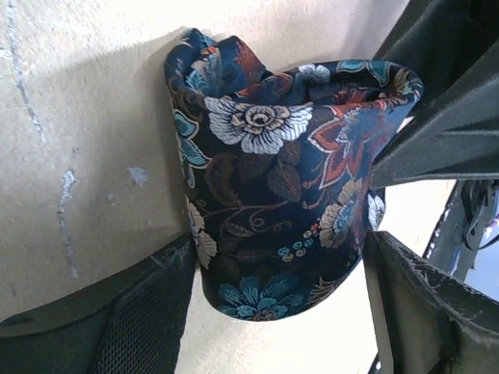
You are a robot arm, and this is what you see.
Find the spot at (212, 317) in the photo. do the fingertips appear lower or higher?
Higher.
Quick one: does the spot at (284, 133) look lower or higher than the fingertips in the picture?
Higher.
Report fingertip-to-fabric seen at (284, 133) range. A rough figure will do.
50 millimeters.
